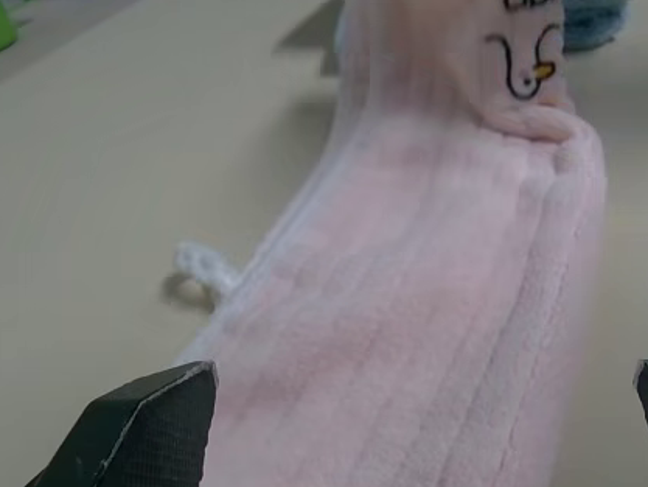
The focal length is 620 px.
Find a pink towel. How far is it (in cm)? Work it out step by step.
Position in the image: (395, 338)
Endpoints: (227, 302), (574, 367)
Size in pixels = √((574 - 227)² + (367 - 302)²) = 353 px
True size ≈ 10.7 cm
Depth = focal length × true size / size in pixels = 620 × 10.7 / 353 = 18.8 cm
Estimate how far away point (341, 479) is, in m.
0.145
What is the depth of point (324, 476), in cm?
14.6
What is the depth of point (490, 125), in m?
0.256
